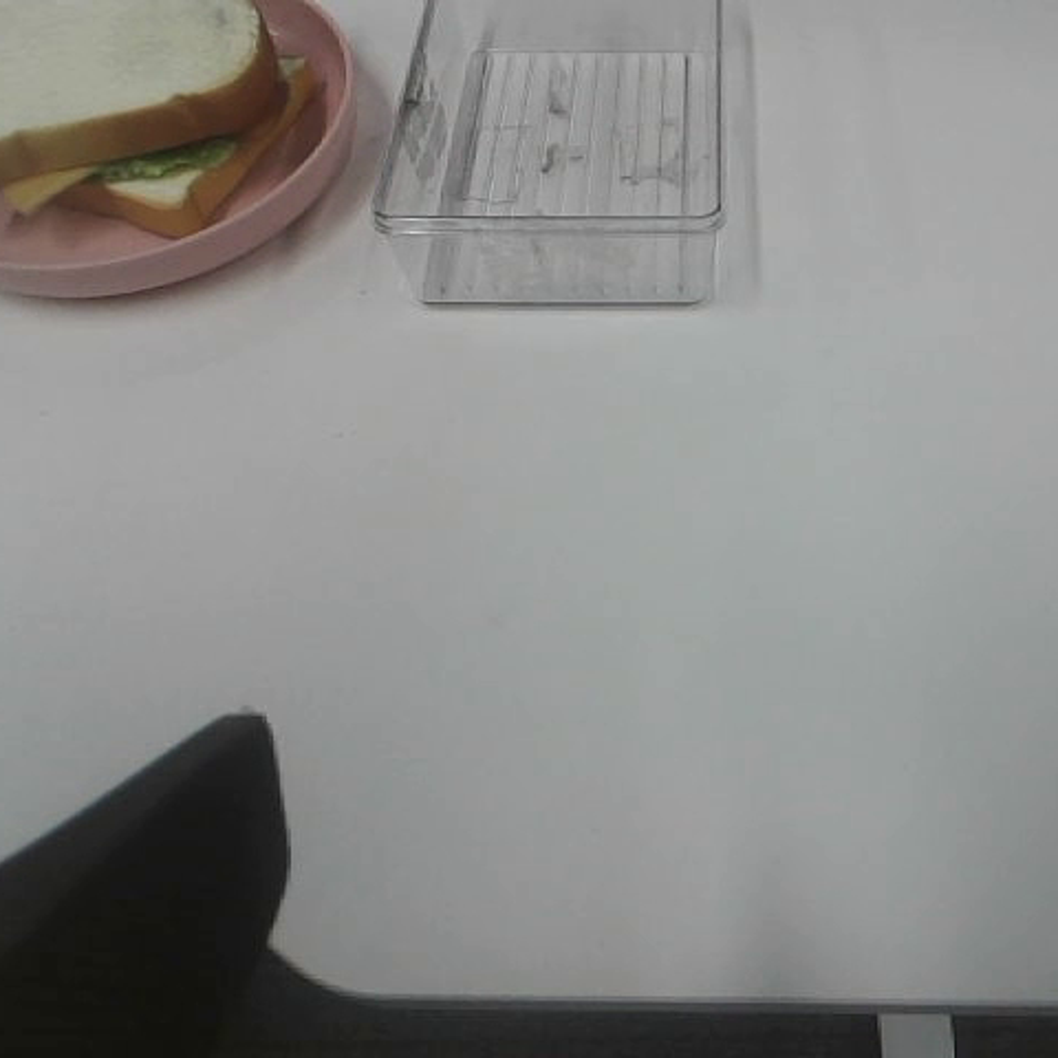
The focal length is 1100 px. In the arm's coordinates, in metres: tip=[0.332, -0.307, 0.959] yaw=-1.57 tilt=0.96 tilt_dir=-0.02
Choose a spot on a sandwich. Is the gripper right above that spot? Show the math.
Sandwich: at (126, 100)
Going straight down, the gripper lands at: (624, 1054)
Error right in the picture: about -0.206 m
Error up in the picture: about 0.337 m
Picture right, in the arm's axes = (cos(yaw), sin(yaw)) = (cos(-1.57), sin(-1.57)) = (0.001, -1.000)
Picture up, in the arm's axes = (-sin(yaw), cos(yaw)) = (1.000, 0.001)
Move = error right * picture right + error up * picture up = -0.206 * (0.001, -1.000) + 0.337 * (1.000, 0.001) = (0.337, 0.206) m
Goal = tip + move = (0.332, -0.307) + (0.337, 0.206) = (0.669, -0.101) m
Distance to move = sqrt(0.337^2 + 0.206^2) = 0.395 m
Lined up (within 0.02 m)? 0.395 >= 0.02, so no
